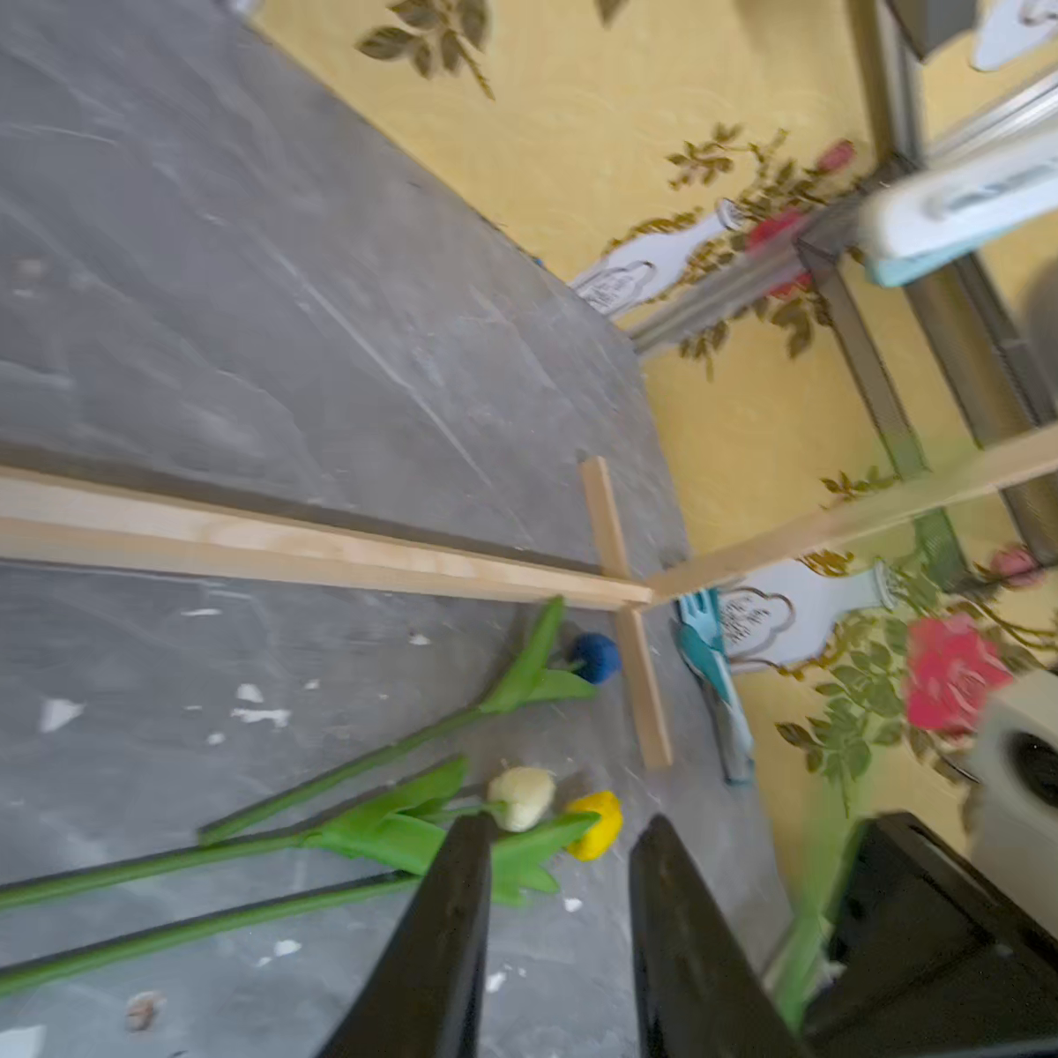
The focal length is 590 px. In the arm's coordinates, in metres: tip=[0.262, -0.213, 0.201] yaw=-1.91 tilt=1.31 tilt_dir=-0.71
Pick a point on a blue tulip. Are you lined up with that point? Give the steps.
Blue tulip: at (592, 656)
Spot straight below the gripper: (63, 920)
Offset right in the picture ~ 0.273 m
Offset up in the picture ~ 0.176 m
Picture right, in the arm's axes = (cos(yaw), sin(yaw)) = (cos(-1.91), sin(-1.91)) = (-0.333, -0.943)
Picture up, in the arm's axes = (-sin(yaw), cos(yaw)) = (0.943, -0.333)
Move = offset right * picture right + offset up * picture up = 0.273 * (-0.333, -0.943) + 0.176 * (0.943, -0.333) = (0.075, -0.316) m
New position = tip + move = (0.262, -0.213) + (0.075, -0.316) = (0.337, -0.529) m
Length of the move = sqrt(0.075**2 + (-0.316)**2) = 0.325 m
Lined up (within 0.02 m)? 0.325 >= 0.02, so no
